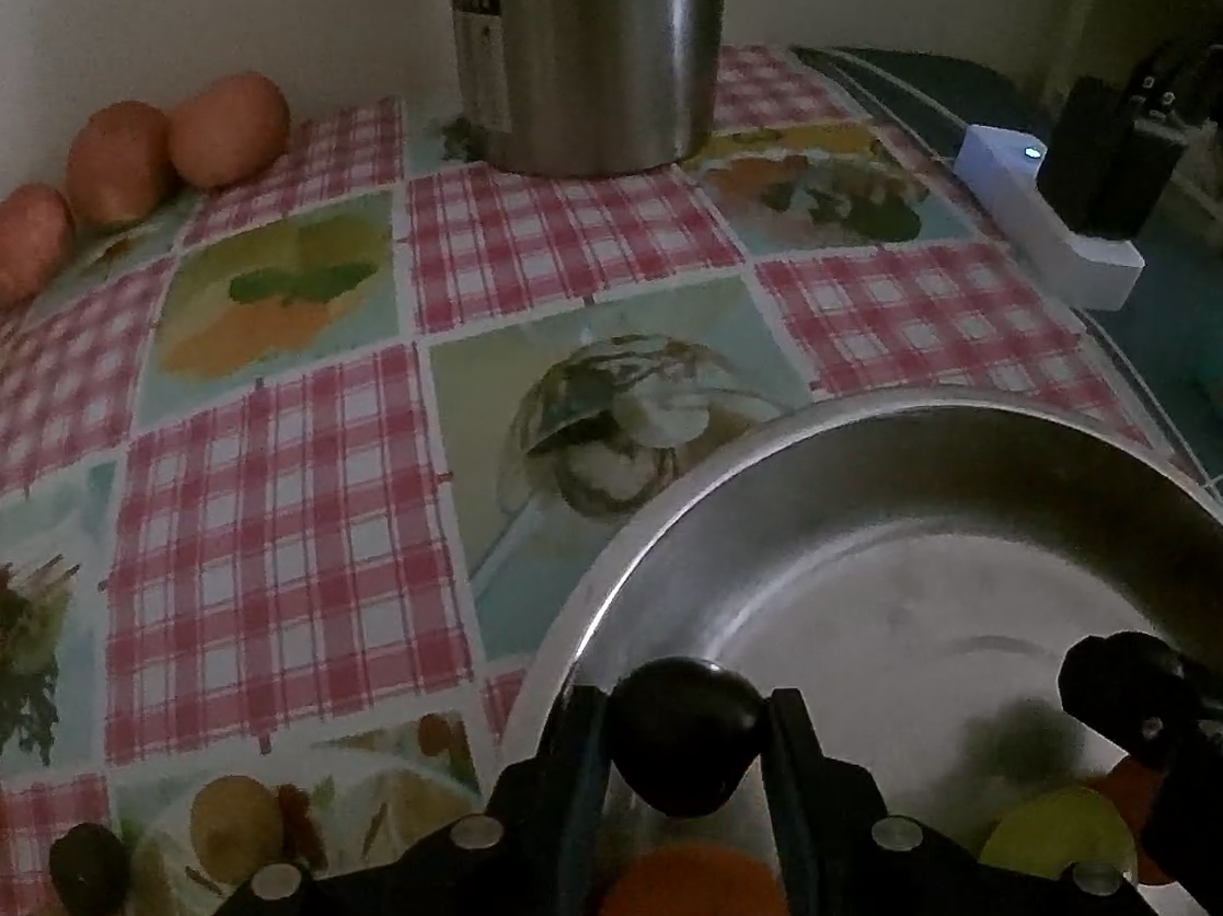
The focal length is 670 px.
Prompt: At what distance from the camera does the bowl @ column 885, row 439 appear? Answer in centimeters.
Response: I'd say 17.0 centimeters.

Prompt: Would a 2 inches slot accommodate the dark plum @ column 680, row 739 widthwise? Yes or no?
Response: Yes.

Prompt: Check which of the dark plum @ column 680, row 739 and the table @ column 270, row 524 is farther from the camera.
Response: The table is the more distant one.

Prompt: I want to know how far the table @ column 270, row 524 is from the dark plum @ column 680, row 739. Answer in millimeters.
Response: Somewhere around 148 millimeters.

